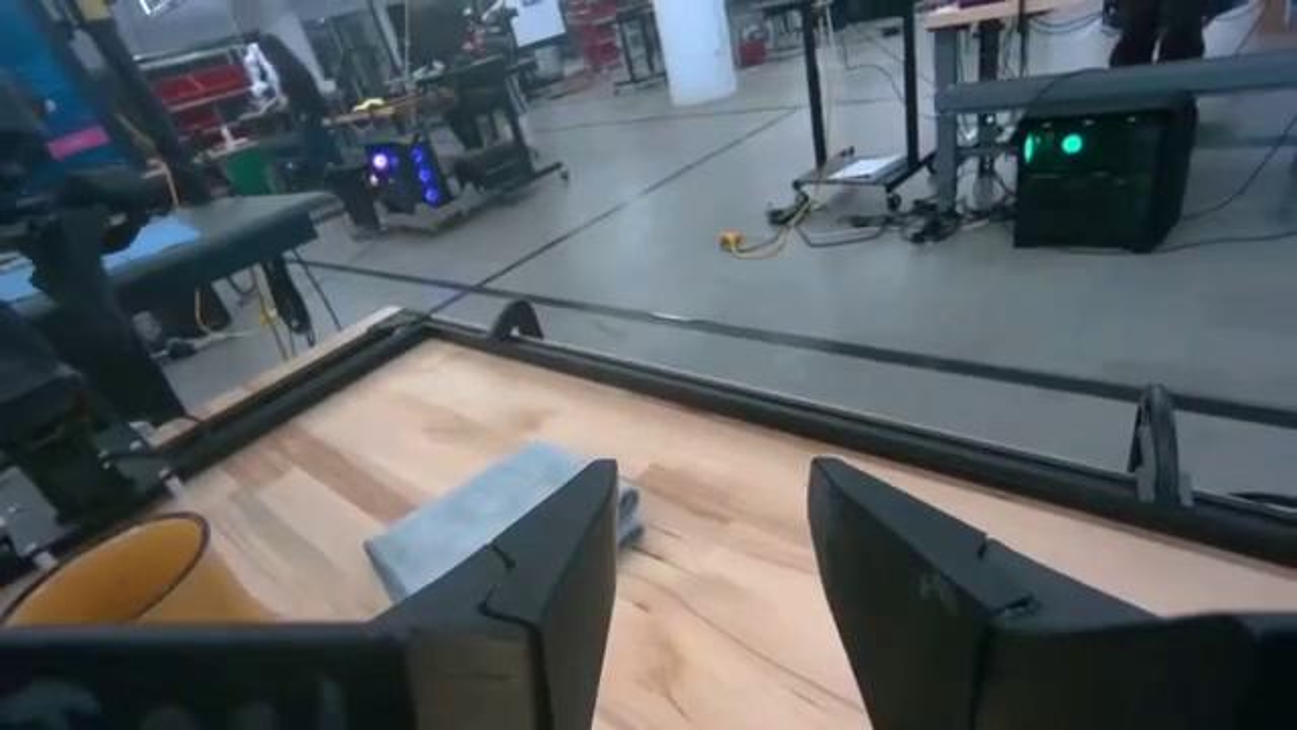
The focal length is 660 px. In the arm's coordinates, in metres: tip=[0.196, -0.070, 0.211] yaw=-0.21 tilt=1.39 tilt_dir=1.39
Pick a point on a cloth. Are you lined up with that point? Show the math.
Cloth: at (461, 520)
Where the gripper would land if lowered straight down: below the image
Error right in the image ≈ -0.196 m
Error up in the image ≈ 0.267 m
Image right, in the arm's axes = (cos(yaw), sin(yaw)) = (cos(-0.21), sin(-0.21)) = (0.978, -0.208)
Image up, in the arm's axes = (-sin(yaw), cos(yaw)) = (0.208, 0.978)
Move = error right * image right + error up * image up = -0.196 * (0.978, -0.208) + 0.267 * (0.208, 0.978) = (-0.136, 0.302) m
Target = tip + move = (0.196, -0.070) + (-0.136, 0.302) = (0.060, 0.232) m
Distance to move = sqrt((-0.136)^2 + 0.302^2) = 0.331 m
Lined up (within 0.02 m)? 0.331 >= 0.02, so no
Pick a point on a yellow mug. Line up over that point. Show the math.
Yellow mug: at (150, 576)
Where the gripper would land if lowered straight down: below the image
Error right in the image ≈ -0.362 m
Error up in the image ≈ 0.195 m
Image right, in the arm's axes = (cos(yaw), sin(yaw)) = (cos(-0.21), sin(-0.21)) = (0.978, -0.208)
Image up, in the arm's axes = (-sin(yaw), cos(yaw)) = (0.208, 0.978)
Move = error right * image right + error up * image up = -0.362 * (0.978, -0.208) + 0.195 * (0.208, 0.978) = (-0.313, 0.266) m
Target = tip + move = (0.196, -0.070) + (-0.313, 0.266) = (-0.117, 0.196) m
Distance to move = sqrt((-0.313)^2 + 0.266^2) = 0.411 m
Already lined up (within 0.02 m)? 0.411 >= 0.02, so no
